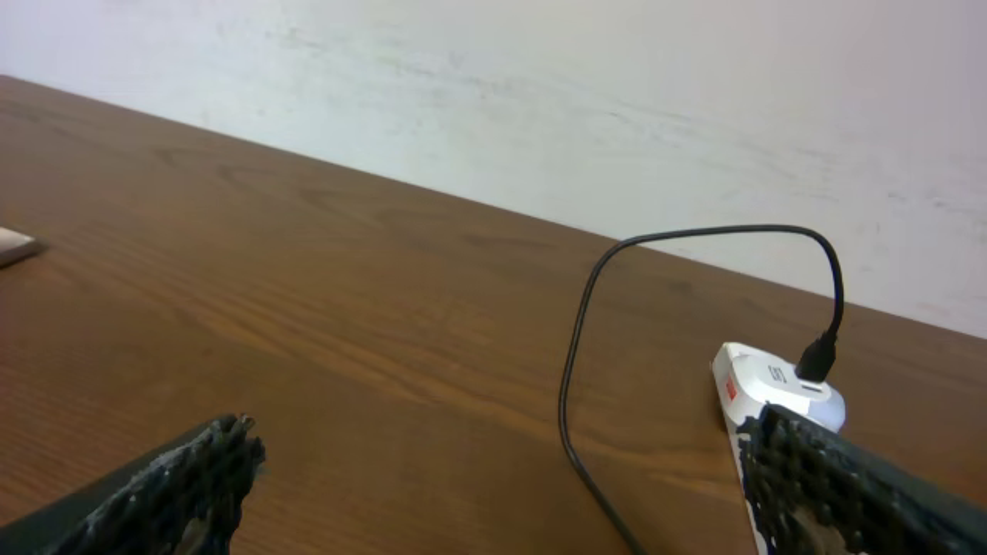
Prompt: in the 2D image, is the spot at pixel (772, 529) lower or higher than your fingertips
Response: lower

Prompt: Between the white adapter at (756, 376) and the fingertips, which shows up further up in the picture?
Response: the white adapter at (756, 376)

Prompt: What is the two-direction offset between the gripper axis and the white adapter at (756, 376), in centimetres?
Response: right by 17.4, down by 12.5

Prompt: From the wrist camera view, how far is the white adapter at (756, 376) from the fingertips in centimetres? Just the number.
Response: 29.2

